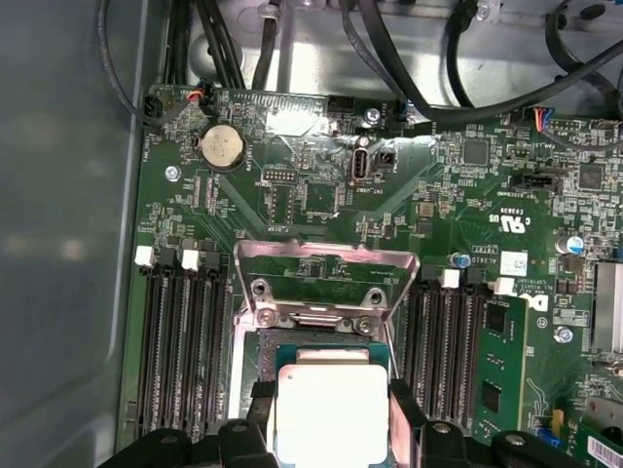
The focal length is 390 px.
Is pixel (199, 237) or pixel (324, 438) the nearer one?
Pixel (324, 438)
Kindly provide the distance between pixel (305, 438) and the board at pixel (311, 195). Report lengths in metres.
0.105m
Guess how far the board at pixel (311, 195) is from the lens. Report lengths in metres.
0.187m
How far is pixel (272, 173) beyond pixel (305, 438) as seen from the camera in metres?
0.046m
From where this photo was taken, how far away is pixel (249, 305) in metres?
0.182m
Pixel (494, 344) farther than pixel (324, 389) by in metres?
0.027m
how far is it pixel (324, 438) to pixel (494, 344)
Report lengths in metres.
0.085m
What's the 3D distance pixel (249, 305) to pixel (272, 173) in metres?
0.064m
